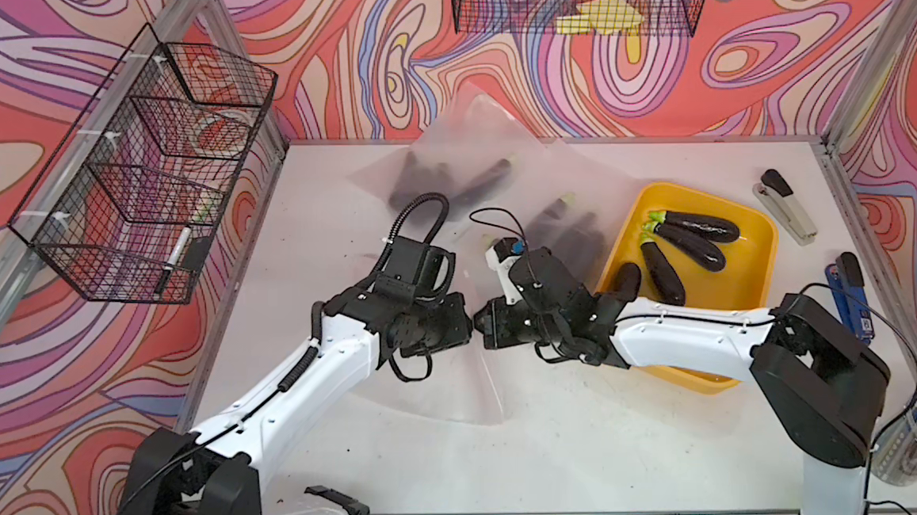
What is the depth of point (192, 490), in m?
0.455
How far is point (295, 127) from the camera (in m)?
1.232
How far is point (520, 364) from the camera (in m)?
0.921
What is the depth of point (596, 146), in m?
1.247
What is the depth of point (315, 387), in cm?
50.5
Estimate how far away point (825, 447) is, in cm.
49.3
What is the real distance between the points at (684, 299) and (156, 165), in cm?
82.0
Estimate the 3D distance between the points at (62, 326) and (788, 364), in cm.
80.4
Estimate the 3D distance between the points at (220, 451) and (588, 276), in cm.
67.8
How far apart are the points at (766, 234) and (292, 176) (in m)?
0.932
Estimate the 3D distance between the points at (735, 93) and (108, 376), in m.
1.152
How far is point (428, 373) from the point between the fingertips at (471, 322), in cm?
15.1
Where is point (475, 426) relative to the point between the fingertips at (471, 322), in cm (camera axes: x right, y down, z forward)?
0.5, 15.3, -0.5
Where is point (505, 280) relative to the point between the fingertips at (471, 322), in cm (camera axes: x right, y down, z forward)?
4.3, -3.9, 15.5
